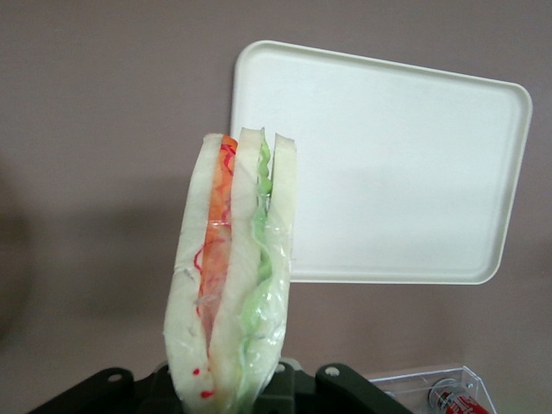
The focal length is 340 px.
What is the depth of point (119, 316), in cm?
38.0
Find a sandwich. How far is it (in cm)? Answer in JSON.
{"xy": [227, 306], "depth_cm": 9.4}
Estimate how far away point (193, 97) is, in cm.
35.8
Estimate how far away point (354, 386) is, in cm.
10.3
